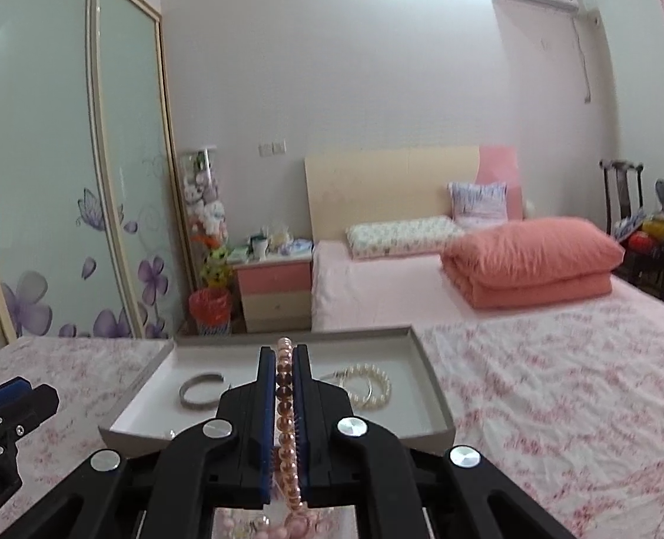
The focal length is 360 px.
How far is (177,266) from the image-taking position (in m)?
2.205

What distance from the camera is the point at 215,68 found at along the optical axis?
6.783 ft

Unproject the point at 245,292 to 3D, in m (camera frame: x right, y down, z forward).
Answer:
(-0.514, 0.135, 2.118)

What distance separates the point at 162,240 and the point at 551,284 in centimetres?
202.2

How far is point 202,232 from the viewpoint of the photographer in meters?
2.166

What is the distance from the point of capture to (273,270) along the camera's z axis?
208.6 cm

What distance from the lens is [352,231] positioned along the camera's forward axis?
6.980 feet

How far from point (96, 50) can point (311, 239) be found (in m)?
1.715

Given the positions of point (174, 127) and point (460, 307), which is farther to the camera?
point (174, 127)

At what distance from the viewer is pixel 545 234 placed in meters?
1.226

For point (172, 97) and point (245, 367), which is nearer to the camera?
point (245, 367)

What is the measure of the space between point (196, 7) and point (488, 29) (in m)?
2.084

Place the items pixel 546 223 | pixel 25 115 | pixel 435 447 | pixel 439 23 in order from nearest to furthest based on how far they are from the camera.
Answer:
pixel 435 447
pixel 25 115
pixel 546 223
pixel 439 23

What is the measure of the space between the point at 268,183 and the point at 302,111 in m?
0.530

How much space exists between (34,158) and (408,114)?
2116mm

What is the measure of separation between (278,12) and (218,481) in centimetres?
261.9

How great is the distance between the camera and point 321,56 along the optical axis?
2.083 metres

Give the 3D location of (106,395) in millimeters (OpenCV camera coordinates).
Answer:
(-280, 163, 375)

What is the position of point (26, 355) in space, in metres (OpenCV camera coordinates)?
(-0.537, 0.159, 0.465)

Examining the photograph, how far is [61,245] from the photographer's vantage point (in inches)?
44.07

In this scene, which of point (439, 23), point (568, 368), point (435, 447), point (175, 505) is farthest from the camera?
point (439, 23)

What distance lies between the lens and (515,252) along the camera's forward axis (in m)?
1.185
